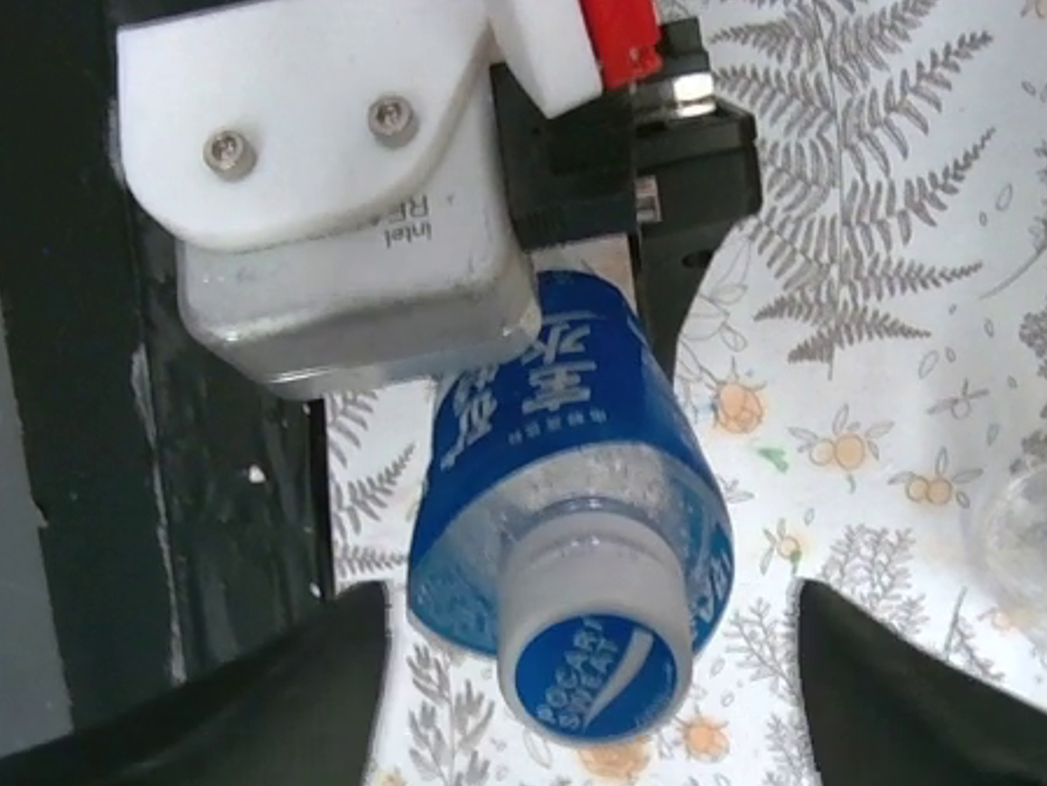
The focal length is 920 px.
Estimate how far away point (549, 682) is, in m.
0.136
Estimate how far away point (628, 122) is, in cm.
10.7
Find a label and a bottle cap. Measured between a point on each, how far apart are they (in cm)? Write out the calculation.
Label: pixel (595, 677), depth ~ 13.6 cm
Bottle cap: pixel (591, 607), depth ~ 12.9 cm
Gap across the image ~ 1.1 cm
Depth gap = 13.6 - 12.9 = 0.7 cm
Straight-line distance = sqrt(gap across the image**2 + depth gap**2) = sqrt(1.1**2 + 0.7**2) = 1.3 cm
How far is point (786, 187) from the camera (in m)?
0.310
